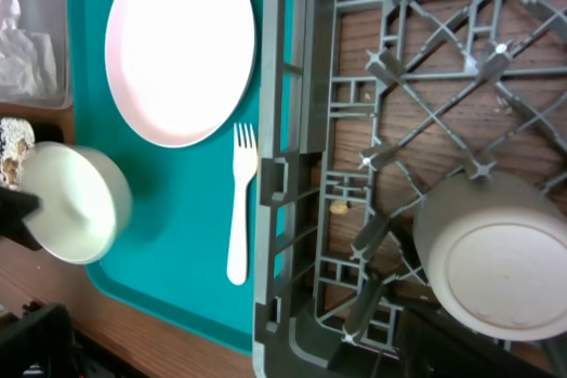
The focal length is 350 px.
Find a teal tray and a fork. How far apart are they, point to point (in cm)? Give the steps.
Teal tray: pixel (159, 272), depth ≈ 42.1 cm
Fork: pixel (244, 134), depth ≈ 32.3 cm
Offset in the image plane ≈ 17.8 cm
Depth offset = 42.1 - 32.3 = 9.8 cm
Total distance = sqrt(offset in the image plane^2 + depth offset^2) = sqrt(17.8^2 + 9.8^2) = 20.3 cm
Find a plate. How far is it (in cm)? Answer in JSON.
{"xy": [179, 42], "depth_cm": 34.7}
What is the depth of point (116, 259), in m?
0.463
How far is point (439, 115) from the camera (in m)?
0.240
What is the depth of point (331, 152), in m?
0.283
